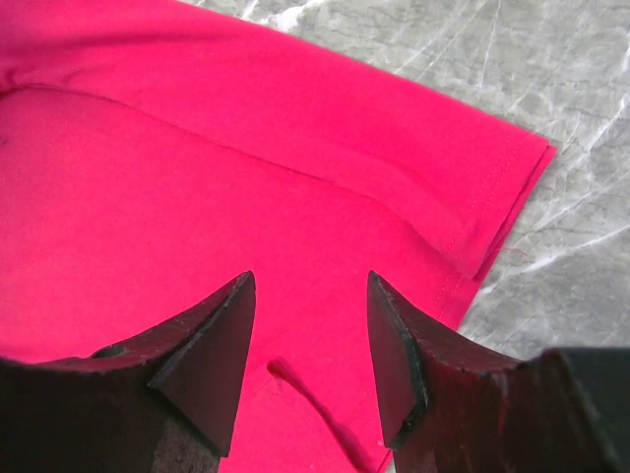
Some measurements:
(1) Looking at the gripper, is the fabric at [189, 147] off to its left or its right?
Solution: left
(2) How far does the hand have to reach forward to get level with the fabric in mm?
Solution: 139 mm
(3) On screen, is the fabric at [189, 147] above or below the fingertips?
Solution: above
